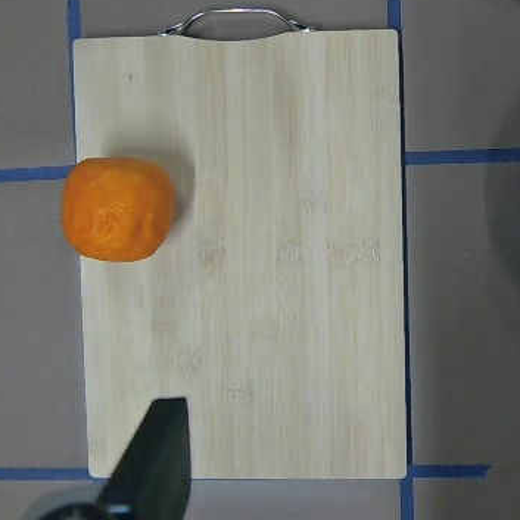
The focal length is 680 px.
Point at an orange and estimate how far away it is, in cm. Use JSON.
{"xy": [117, 208], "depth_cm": 44.2}
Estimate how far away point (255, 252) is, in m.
0.511
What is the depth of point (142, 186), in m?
0.452
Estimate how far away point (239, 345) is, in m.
0.514
